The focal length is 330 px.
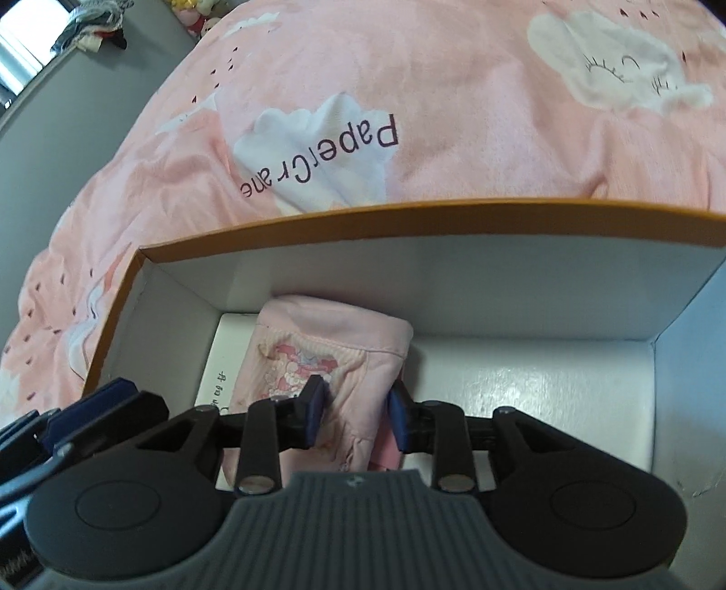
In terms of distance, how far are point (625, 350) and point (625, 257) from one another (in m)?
0.088

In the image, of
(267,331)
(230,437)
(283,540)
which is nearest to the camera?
(283,540)

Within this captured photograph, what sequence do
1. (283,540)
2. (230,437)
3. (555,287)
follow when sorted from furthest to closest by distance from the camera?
(555,287) > (230,437) > (283,540)

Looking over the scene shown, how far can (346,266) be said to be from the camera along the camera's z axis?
5.49 inches

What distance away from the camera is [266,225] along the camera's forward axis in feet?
0.410

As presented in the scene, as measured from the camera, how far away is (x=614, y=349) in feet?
0.484

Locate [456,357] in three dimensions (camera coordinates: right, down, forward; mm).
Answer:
(56, 29, 186)

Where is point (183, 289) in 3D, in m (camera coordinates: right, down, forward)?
(-0.114, -0.011, 0.203)

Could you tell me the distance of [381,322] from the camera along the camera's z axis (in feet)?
0.498

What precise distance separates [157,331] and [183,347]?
0.024 metres

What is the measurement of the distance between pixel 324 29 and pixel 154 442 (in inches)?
13.35

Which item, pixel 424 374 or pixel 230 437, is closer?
pixel 230 437

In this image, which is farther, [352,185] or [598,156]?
[352,185]

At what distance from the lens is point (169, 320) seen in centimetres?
19.5

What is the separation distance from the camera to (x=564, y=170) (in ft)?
0.521

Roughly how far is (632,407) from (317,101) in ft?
0.960

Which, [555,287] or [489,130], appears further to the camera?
[489,130]

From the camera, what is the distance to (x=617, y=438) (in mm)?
131

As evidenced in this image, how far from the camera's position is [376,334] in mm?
150

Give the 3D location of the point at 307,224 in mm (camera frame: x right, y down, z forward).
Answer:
(-18, -29, 119)

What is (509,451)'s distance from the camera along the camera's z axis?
0.215 ft

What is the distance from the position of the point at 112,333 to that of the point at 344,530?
6.95 inches
